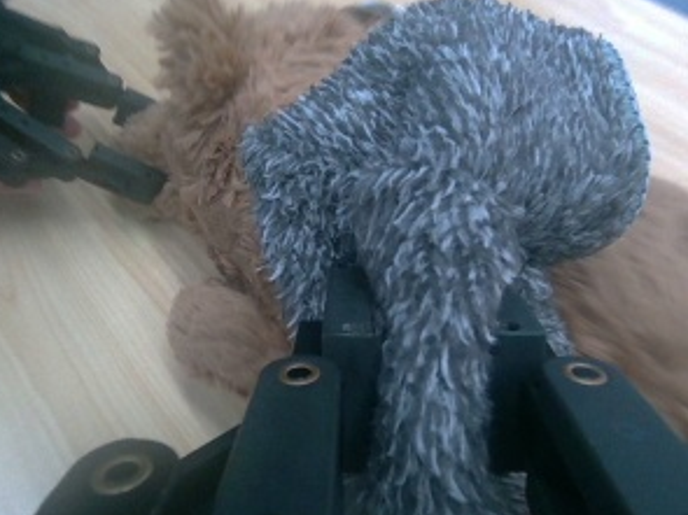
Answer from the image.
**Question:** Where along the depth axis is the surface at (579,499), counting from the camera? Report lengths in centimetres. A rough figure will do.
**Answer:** 6 centimetres

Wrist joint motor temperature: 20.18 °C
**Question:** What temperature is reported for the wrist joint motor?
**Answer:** The wrist joint motor temperature is 20.18 °C.

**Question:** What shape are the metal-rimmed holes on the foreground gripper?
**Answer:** Round

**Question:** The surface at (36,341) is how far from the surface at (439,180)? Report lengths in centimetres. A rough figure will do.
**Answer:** 25 centimetres

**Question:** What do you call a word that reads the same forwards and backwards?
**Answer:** A palindrome

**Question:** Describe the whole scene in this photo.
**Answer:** A dark gripper in the foreground is at a grey fuzzy piece of fabric lying over a brown, furry plush item. Another dark gripper reaches in from the left toward the brown fur. Everything rests on a light surface with a wood-grain look.

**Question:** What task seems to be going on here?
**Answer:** Handling fuzzy fabric on a plush item

